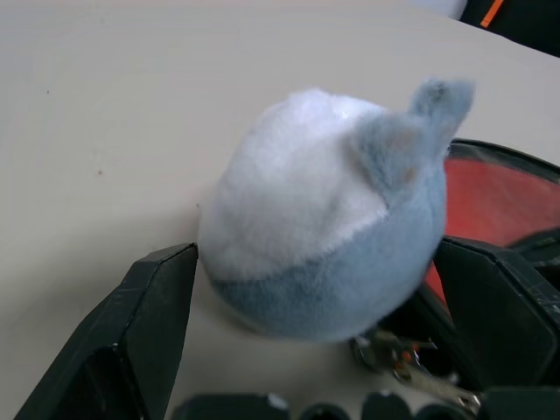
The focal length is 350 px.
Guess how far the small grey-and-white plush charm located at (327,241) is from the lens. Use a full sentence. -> The estimated depth of the small grey-and-white plush charm located at (327,241) from the camera is 0.070 metres.
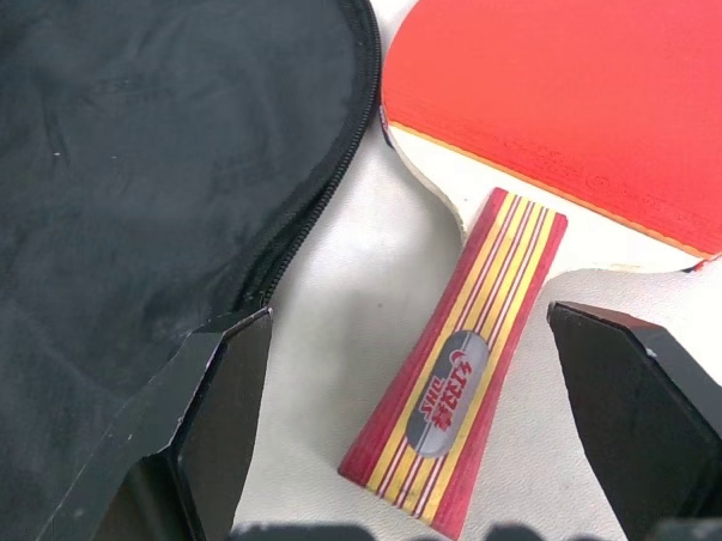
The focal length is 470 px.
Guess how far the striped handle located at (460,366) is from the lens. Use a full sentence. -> The estimated depth of the striped handle located at (460,366) from the camera is 0.120 metres.
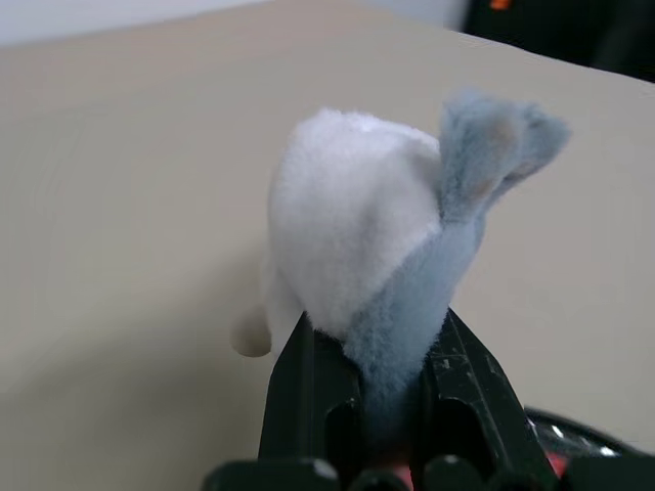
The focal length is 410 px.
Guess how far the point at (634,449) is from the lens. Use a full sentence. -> The estimated depth of the point at (634,449) from the camera is 0.155 metres.
